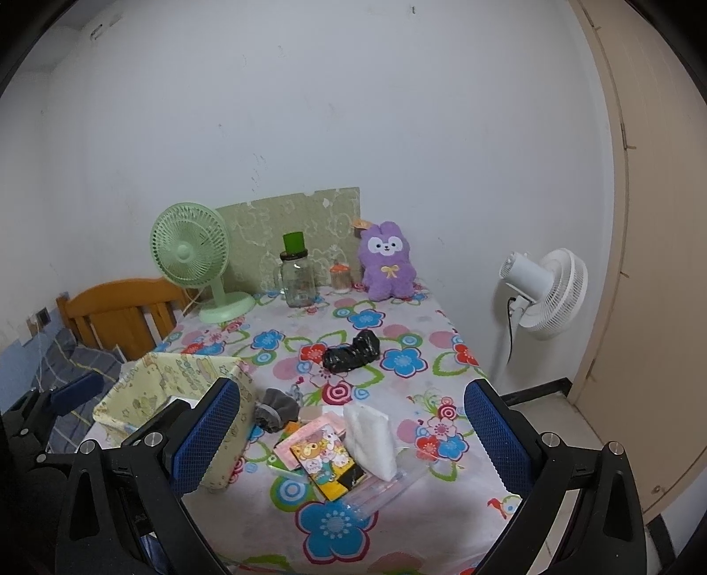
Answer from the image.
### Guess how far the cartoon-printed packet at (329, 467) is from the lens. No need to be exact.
The depth is 24 centimetres.

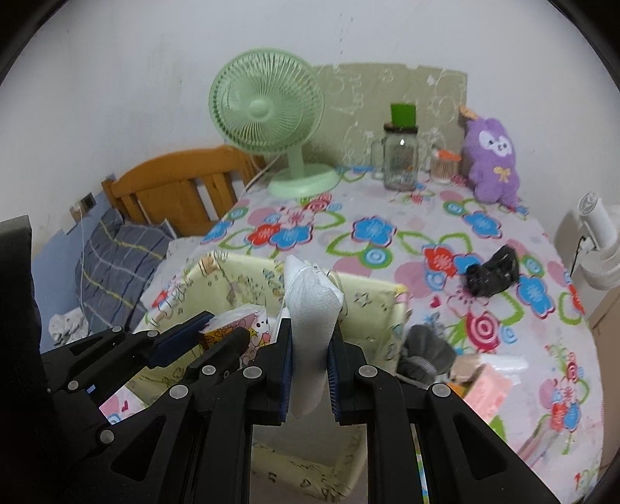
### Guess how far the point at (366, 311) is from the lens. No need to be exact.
The depth is 19 centimetres.

